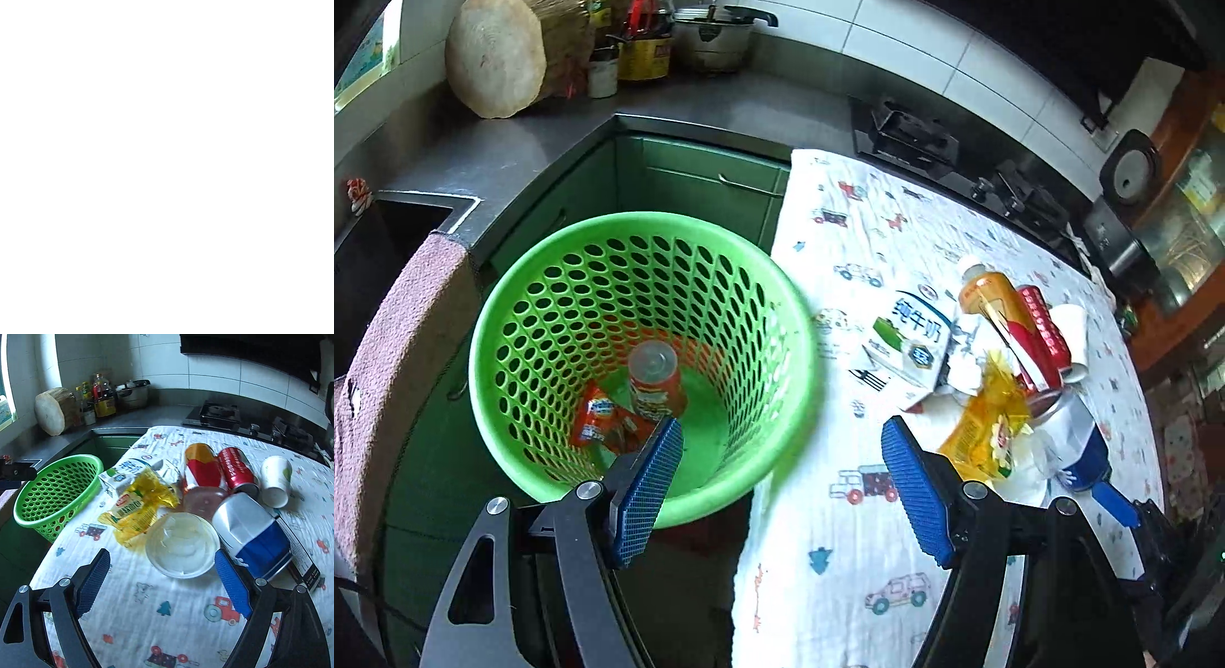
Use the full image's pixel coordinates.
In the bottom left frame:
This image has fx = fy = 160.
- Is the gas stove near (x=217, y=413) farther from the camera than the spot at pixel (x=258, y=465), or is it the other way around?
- the gas stove near (x=217, y=413)
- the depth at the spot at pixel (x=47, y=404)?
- 54.4cm
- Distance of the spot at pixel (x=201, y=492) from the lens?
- 19.7cm
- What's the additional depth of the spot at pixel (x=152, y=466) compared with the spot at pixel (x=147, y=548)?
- 8.9cm
